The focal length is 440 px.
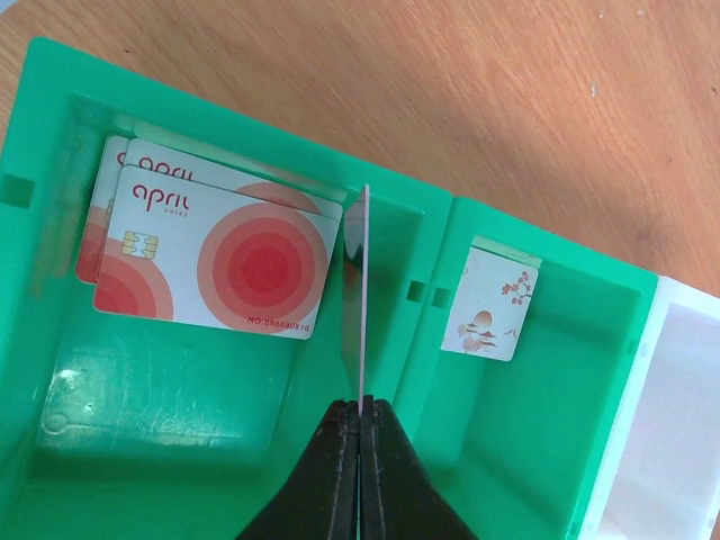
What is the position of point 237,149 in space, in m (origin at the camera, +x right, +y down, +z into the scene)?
(-0.032, -0.032, 0.118)

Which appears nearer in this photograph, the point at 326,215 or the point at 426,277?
the point at 426,277

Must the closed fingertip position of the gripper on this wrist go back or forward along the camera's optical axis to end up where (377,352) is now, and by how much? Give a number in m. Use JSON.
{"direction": "forward", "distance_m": 0.052}

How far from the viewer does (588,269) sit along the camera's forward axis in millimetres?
179

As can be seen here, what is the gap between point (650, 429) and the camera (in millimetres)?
287

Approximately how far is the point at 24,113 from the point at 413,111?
167 mm

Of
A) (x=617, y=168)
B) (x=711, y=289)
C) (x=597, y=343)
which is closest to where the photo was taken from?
(x=597, y=343)

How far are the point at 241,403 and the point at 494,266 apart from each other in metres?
0.144

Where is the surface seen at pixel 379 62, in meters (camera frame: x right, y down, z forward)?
(0.011, -0.098, 0.211)

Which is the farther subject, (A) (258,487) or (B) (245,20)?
(A) (258,487)

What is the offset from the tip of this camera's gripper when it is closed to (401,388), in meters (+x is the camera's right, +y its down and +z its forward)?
(0.015, 0.008, 0.055)

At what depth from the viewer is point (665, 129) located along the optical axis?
0.987ft

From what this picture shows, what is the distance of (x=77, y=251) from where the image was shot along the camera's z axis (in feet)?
0.517

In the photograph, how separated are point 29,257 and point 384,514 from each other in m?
0.101

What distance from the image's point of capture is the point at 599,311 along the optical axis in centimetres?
21.0

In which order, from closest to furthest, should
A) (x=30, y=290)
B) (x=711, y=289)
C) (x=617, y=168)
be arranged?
1. (x=30, y=290)
2. (x=617, y=168)
3. (x=711, y=289)

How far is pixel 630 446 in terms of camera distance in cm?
29.6

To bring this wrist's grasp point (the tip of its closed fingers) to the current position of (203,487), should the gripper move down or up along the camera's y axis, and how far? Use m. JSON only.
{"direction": "down", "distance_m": 0.070}

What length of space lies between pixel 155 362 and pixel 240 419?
4.8cm

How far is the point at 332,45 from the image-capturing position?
20.0 centimetres

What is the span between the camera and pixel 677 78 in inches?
11.71

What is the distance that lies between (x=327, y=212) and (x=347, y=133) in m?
0.047

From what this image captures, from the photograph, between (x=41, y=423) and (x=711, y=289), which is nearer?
(x=41, y=423)

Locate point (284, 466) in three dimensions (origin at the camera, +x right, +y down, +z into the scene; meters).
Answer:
(-0.034, 0.093, 0.205)

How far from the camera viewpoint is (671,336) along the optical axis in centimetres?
28.9

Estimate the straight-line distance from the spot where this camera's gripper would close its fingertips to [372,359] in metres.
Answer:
0.054

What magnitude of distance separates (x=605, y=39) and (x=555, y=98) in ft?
0.176
